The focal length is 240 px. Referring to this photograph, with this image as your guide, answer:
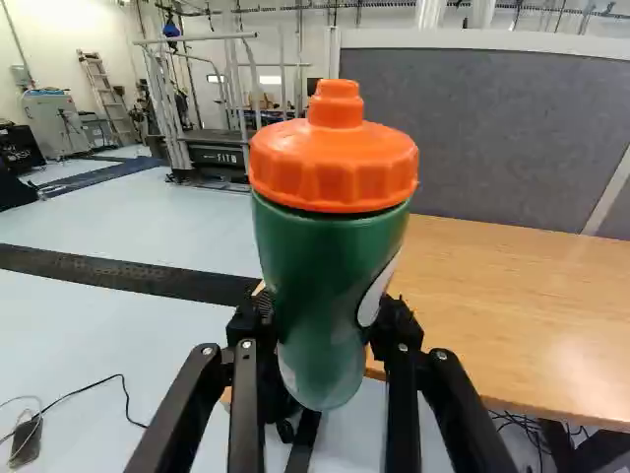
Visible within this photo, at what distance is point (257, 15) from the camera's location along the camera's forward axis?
4.826m

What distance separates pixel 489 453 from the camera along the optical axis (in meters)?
0.080

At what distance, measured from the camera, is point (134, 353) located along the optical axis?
105.2 cm

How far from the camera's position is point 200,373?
0.353ft

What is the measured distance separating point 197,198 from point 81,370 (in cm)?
226.3

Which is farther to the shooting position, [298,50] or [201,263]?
[298,50]

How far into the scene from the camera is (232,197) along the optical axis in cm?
290.5

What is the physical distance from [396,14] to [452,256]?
621.1 cm

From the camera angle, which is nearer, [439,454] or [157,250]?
[439,454]

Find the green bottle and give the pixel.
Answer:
(321, 252)

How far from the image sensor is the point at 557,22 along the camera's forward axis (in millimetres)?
3589

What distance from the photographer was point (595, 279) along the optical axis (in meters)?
0.478

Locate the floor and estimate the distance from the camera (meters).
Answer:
(149, 226), 2.210 meters

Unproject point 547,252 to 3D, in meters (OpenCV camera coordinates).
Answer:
(0.546, 0.014, 0.568)

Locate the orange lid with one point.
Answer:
(335, 163)

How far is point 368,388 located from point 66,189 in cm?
460.7

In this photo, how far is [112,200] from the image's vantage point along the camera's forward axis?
9.299 ft

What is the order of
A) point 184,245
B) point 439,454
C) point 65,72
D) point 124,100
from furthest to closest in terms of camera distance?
point 124,100 → point 65,72 → point 184,245 → point 439,454

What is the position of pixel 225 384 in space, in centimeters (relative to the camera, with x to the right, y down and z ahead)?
(-4.9, 6.8, 11.6)

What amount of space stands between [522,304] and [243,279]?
141.4 centimetres
